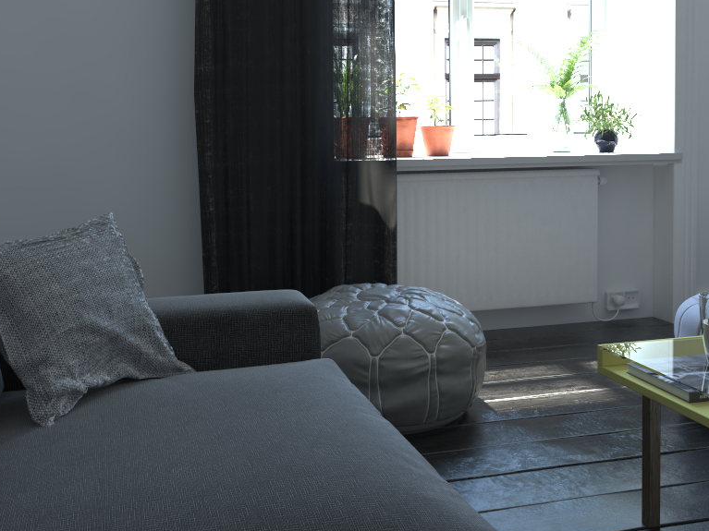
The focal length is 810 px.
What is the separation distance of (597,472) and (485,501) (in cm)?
36

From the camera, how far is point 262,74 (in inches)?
117

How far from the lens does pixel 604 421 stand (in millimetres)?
2600

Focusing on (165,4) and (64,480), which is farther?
(165,4)

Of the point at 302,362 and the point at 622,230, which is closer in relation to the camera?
the point at 302,362

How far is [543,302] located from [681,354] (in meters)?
4.70

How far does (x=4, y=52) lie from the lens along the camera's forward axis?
282 cm

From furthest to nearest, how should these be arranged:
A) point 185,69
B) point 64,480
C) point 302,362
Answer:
1. point 185,69
2. point 302,362
3. point 64,480

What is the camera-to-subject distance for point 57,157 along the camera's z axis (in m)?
2.93

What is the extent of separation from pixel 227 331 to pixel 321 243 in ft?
4.19

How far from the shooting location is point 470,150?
12.9 ft

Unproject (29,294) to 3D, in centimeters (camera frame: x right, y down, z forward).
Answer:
(-62, 6, 155)

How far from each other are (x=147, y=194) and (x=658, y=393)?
1.99 metres

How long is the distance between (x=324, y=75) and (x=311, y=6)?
0.88 ft

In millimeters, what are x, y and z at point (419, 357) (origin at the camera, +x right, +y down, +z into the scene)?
(183, 259, 2387)

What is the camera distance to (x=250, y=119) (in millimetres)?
2960

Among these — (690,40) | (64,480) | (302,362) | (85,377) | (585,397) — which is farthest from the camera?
(690,40)

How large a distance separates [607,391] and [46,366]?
6.50 ft

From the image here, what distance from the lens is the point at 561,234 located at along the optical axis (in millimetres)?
3620

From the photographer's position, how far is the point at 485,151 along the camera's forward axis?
13.0 feet

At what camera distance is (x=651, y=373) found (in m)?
1.81

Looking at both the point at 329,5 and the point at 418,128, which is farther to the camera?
the point at 418,128

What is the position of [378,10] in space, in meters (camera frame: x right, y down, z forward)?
(0.10, -0.98, 3.06)
